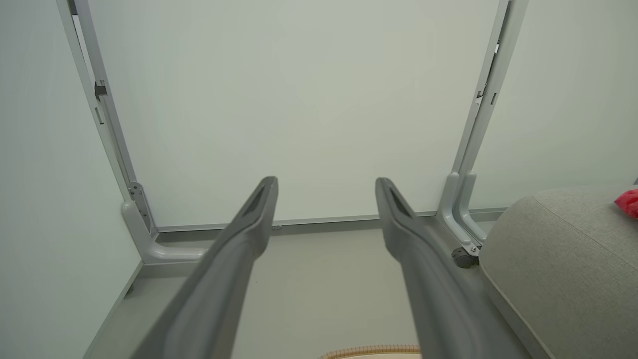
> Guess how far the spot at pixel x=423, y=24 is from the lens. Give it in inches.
23.0 inches or so.
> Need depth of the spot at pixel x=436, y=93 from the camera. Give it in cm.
Maybe 67.0 centimetres.
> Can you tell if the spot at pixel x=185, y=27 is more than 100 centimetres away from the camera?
Nope.
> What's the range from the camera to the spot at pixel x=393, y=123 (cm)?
Looks like 68.9 centimetres.
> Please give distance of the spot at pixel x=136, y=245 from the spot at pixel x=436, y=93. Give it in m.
Looks like 0.865 metres.
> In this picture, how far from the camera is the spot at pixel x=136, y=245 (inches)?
It's roughly 22.9 inches from the lens.
